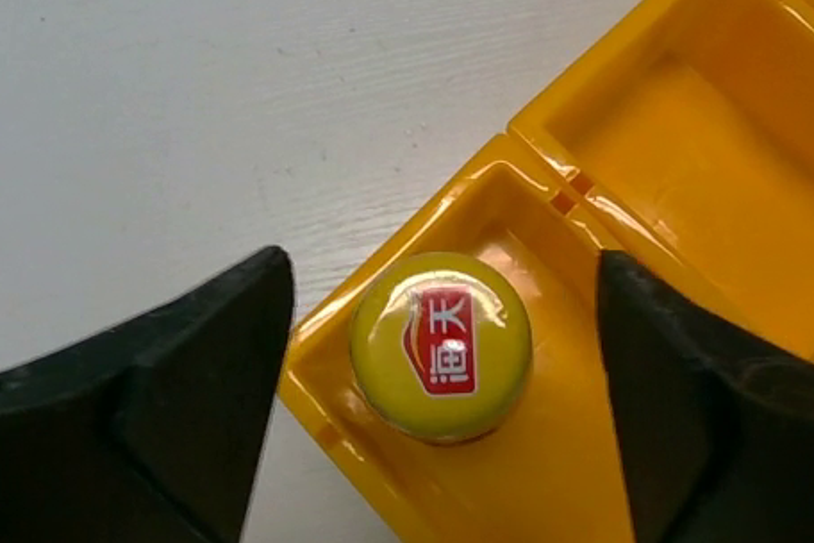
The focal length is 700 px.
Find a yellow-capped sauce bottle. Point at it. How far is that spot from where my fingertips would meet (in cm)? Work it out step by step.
Where the fingertips would meet: pixel (441, 264), depth ≈ 14.9 cm
Yellow-capped sauce bottle: pixel (438, 331), depth ≈ 12.3 cm
Forward = object depth − fingertip depth = 12.3 − 14.9 = -2.6 cm
Right of the fingertips ≈ 0.0 cm
Down from the fingertips ≈ 0.9 cm
Distance = √(forward² + right² + down²) = √((-2.6)² + 0.0² + 0.9²) = 2.8 cm
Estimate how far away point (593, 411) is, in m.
0.30
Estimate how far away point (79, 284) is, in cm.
31.7
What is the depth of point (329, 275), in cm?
31.8
